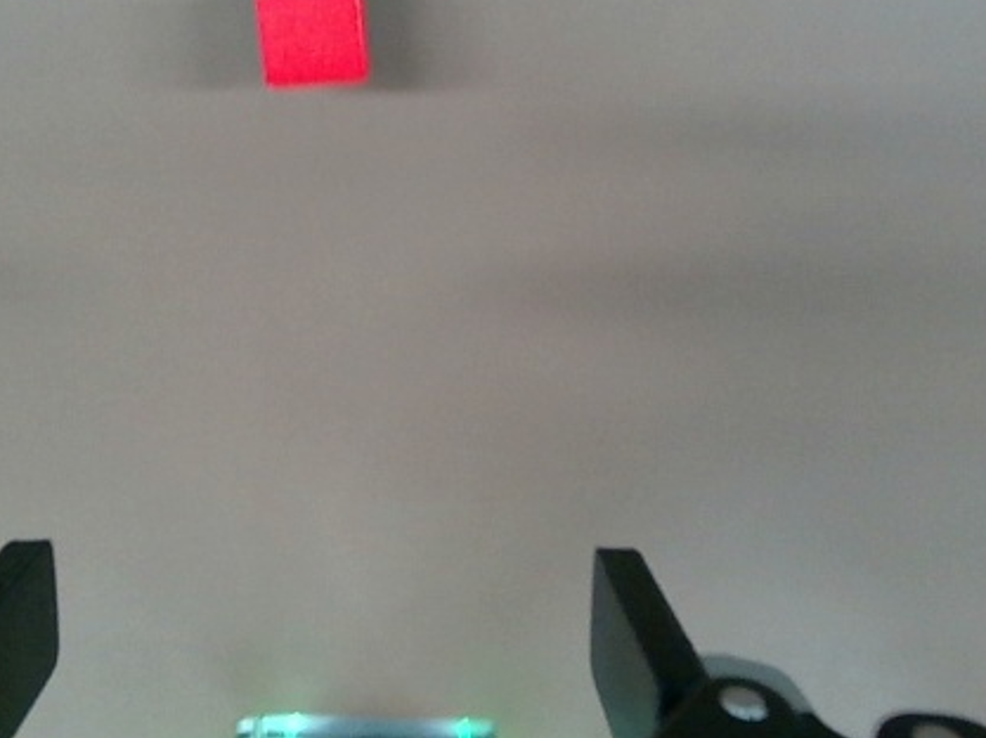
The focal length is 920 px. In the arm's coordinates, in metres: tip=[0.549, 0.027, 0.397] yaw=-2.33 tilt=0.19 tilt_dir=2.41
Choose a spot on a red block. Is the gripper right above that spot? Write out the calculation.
Red block: pixel (310, 15)
Going straight down, the gripper lands at: (364, 133)
Gap right in the picture: about -0.023 m
Gap up in the picture: about 0.076 m
Picture right, in the arm's axes = (cos(yaw), sin(yaw)) = (cos(-2.33), sin(-2.33)) = (-0.688, -0.725)
Picture up, in the arm's axes = (-sin(yaw), cos(yaw)) = (0.725, -0.688)
Move = gap right * picture right + gap up * picture up = -0.023 * (-0.688, -0.725) + 0.076 * (0.725, -0.688) = (0.071, -0.036) m
Target = tip + move = (0.549, 0.027) + (0.071, -0.036) = (0.620, -0.009) m
Length of the move = sqrt(0.071^2 + (-0.036)^2) = 0.080 m
Lined up (within 0.02 m)? 0.080 >= 0.02, so no
